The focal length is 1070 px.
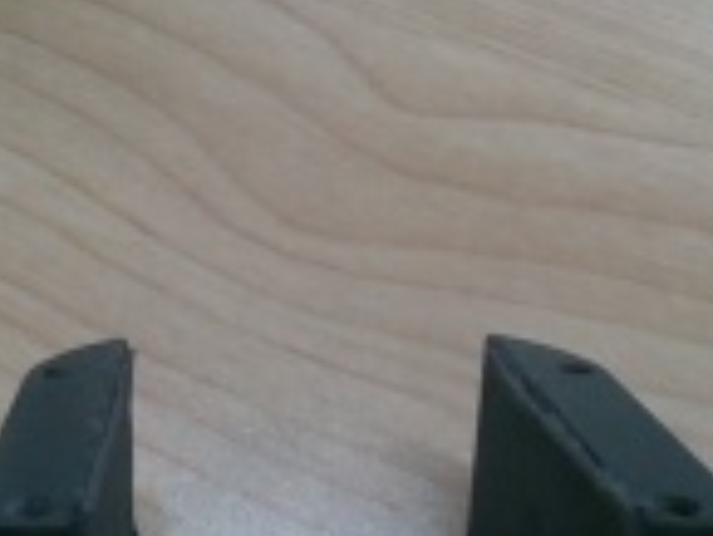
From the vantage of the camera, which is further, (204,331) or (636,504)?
(204,331)

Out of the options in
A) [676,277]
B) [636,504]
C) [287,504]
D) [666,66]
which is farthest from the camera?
[666,66]

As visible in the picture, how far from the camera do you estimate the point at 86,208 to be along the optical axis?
0.137m

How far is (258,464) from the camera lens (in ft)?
0.380

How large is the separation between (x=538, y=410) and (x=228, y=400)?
0.156 ft

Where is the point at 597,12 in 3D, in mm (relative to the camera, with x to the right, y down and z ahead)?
(34, -36, 163)

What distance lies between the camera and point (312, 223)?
137 mm

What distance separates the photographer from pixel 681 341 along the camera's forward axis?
12.9cm

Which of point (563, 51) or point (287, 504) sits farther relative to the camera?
point (563, 51)

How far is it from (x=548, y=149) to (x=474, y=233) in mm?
18

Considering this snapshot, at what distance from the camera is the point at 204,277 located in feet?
0.429

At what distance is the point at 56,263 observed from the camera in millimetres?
131

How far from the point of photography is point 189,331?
0.126 m

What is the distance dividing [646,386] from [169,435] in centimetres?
5.4

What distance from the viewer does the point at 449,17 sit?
0.528ft

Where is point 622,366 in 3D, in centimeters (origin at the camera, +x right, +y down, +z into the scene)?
(3.0, 1.2, 12.7)

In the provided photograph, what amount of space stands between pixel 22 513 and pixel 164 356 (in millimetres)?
58

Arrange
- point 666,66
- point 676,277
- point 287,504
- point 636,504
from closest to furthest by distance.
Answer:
point 636,504, point 287,504, point 676,277, point 666,66

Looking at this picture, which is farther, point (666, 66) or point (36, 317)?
point (666, 66)

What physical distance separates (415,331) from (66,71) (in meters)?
0.064

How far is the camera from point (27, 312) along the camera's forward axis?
126 millimetres

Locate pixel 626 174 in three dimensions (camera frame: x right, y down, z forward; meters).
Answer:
(0.034, -0.012, 0.144)

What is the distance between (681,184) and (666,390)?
31 millimetres
